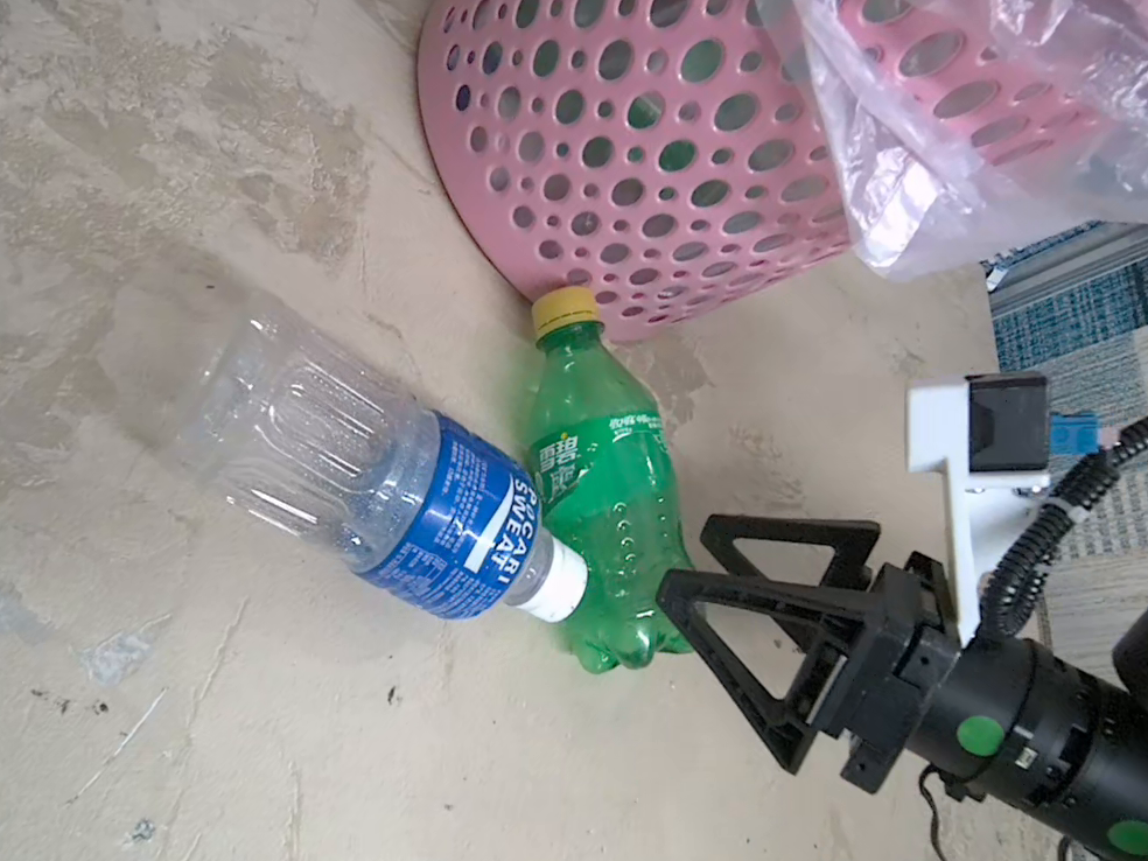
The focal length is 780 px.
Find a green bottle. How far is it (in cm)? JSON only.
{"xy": [603, 470], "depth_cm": 33.9}
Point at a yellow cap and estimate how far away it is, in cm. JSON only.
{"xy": [564, 305], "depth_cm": 36.1}
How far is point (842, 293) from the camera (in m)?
0.602
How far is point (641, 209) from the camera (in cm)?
30.8
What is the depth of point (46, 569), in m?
0.240
